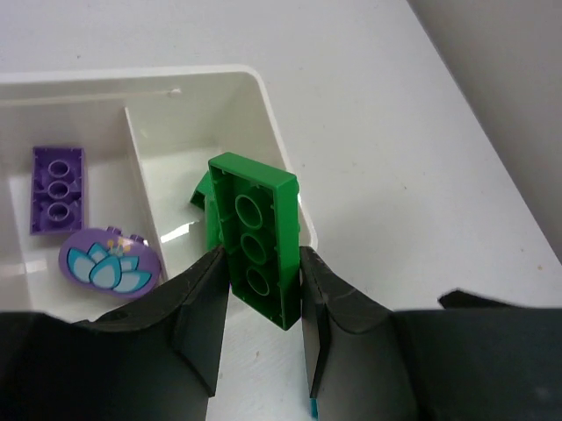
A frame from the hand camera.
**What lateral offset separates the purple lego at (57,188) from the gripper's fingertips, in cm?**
Left by 15.2 cm

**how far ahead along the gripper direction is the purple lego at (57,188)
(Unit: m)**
0.085 m

